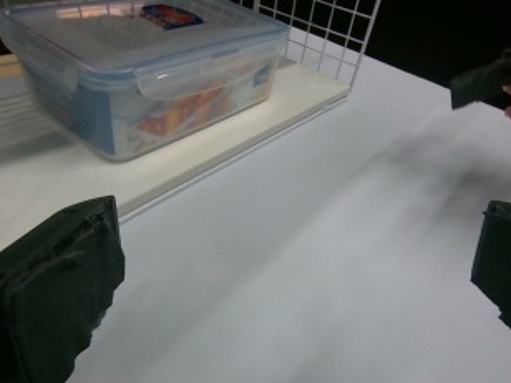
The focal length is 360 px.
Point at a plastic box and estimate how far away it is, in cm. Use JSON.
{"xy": [145, 68], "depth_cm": 21.9}
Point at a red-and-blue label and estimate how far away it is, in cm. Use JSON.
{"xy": [170, 19], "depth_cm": 27.8}
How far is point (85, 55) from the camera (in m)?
0.216
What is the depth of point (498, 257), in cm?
8.1
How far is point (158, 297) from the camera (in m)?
0.192
